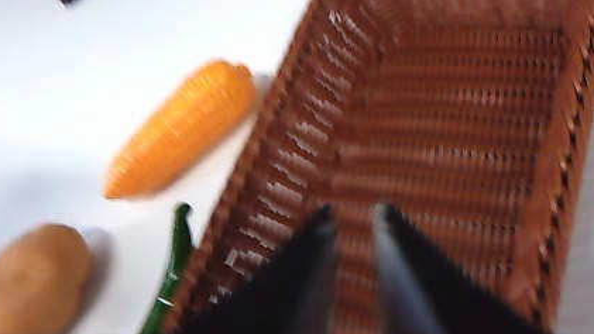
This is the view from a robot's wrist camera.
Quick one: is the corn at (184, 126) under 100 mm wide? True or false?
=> True.
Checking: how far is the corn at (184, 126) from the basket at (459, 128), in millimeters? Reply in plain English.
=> My estimate is 191 mm.
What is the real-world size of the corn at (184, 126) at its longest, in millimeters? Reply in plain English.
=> I'd say 134 mm.
